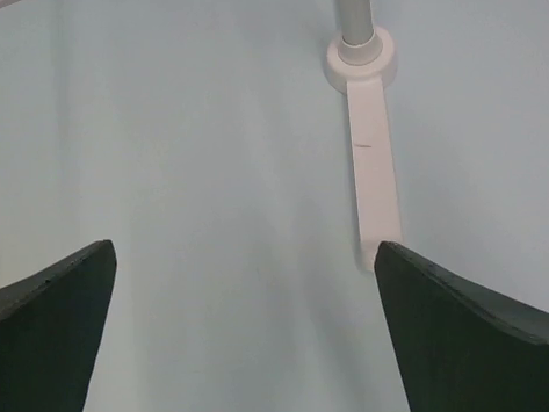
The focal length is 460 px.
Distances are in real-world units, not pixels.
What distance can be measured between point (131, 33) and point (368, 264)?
35.2 centimetres

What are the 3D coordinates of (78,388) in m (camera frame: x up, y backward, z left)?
(-0.049, -0.118, 0.052)

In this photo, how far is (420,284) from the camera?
116mm

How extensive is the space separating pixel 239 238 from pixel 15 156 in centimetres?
25.6

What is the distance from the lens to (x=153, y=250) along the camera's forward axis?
372 mm

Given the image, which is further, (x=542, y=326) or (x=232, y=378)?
(x=232, y=378)

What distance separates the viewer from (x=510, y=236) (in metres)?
0.327

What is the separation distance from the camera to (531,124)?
1.172ft

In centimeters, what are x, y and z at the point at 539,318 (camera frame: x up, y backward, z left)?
(-2.1, -8.9, -5.0)

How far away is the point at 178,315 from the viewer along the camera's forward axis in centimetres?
34.7

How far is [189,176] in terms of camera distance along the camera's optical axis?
393 mm

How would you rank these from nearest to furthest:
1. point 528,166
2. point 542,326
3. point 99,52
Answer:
point 542,326, point 528,166, point 99,52

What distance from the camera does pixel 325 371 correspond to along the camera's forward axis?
0.313 m

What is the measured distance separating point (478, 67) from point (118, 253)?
0.339m

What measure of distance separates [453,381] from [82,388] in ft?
0.307

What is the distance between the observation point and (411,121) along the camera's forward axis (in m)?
0.376

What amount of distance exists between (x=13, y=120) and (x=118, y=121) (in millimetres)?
127

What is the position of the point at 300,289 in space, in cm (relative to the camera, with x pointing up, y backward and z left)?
(-6.2, -33.8, -1.8)

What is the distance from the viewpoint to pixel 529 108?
1.189 feet

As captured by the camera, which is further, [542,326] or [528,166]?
[528,166]

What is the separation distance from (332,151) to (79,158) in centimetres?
23.9

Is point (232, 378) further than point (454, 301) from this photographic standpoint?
Yes

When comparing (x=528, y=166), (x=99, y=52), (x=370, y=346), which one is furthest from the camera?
(x=99, y=52)
